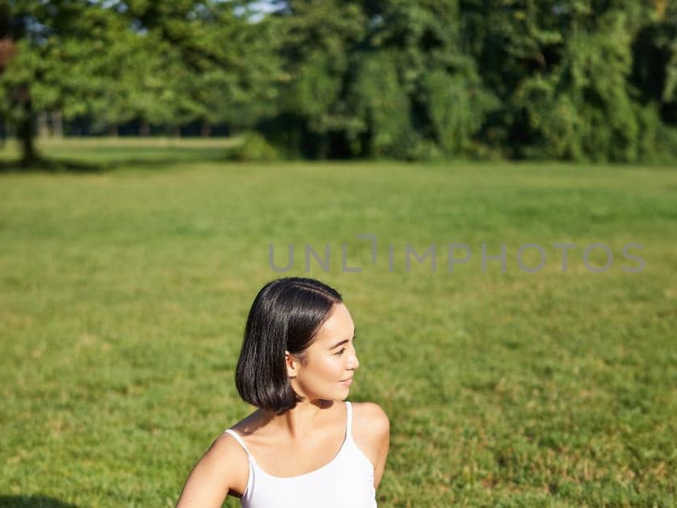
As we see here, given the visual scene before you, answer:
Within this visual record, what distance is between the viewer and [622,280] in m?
10.4

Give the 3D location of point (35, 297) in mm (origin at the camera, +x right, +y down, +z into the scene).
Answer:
(-3070, 443, 10374)

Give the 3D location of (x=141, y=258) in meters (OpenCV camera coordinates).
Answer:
(-2.54, 0.06, 13.04)

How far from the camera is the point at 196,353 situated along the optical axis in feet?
24.5

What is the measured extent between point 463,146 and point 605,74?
6555mm

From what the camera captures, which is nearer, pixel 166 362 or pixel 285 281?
pixel 285 281

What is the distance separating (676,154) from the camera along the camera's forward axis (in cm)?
3779

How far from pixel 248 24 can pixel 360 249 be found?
1044 inches

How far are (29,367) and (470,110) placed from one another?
34.0m

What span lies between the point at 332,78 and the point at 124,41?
10765mm

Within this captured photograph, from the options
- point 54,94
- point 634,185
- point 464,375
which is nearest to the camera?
point 464,375

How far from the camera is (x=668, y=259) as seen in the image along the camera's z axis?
1160 centimetres

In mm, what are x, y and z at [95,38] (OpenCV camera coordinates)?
(-8235, -7379, 34436)

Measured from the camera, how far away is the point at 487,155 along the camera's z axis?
3971 centimetres

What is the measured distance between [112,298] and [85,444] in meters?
4.77

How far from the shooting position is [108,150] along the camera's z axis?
6511 cm

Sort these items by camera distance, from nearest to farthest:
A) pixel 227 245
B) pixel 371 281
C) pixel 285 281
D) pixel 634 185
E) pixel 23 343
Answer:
1. pixel 285 281
2. pixel 23 343
3. pixel 371 281
4. pixel 227 245
5. pixel 634 185

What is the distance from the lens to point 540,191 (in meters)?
22.3

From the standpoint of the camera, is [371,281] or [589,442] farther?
[371,281]

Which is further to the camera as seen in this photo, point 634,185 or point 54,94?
point 54,94

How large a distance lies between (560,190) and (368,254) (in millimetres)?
10654

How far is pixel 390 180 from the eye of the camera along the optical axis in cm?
2794

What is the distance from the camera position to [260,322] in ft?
8.45
